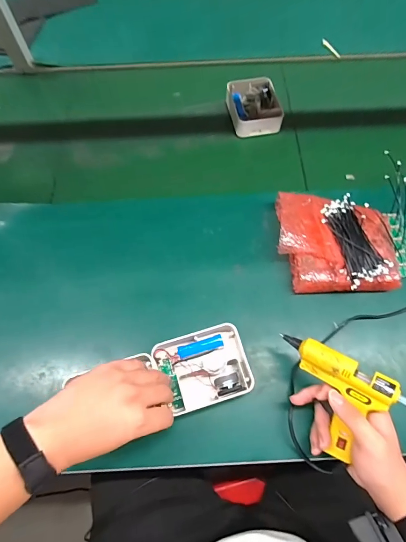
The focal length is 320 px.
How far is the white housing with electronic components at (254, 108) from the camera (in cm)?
69.4
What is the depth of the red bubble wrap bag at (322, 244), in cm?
54.4
